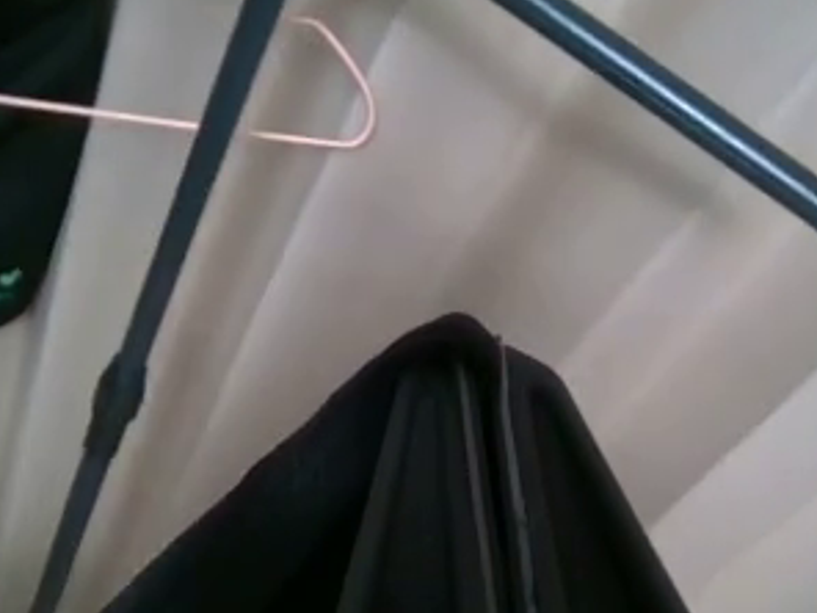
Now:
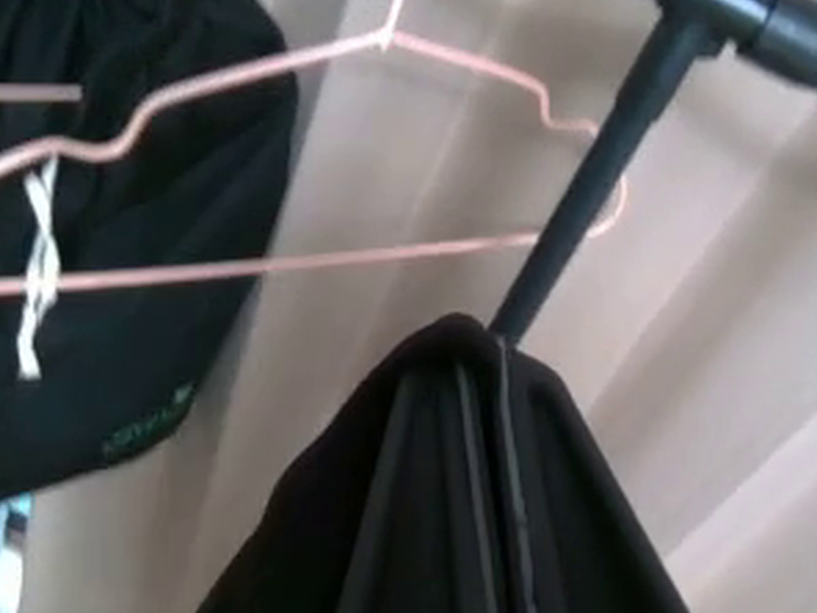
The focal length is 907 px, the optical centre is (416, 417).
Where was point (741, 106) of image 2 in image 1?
[511, 56]
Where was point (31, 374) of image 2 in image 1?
out of view
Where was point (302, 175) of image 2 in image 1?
[113, 70]
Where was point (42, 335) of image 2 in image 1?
out of view
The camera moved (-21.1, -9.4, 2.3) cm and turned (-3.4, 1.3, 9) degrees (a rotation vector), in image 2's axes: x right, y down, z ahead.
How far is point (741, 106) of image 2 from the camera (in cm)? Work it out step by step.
Match in image 1: (511, 56)
Lens distortion: small
Without the rotation = (511, 56) rotated by (3.4, -1.3, -9) degrees = (429, -16)
Shift in x = 429 - 741 = -312 px
Pixels from centre = 429 - 416 = 13 px
Depth = (focal length * move right - pixels from centre * move ahead) / shift = (907 * (-21.1) - 13 * 2.3) / (-312) = (-19137.7 - 29.9) / (-312) = -19167.6 / (-312) = 61.4 cm
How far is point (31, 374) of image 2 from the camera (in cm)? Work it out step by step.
Match in image 1: out of view, so can't triangulate
Estimated depth: about 63.0 cm
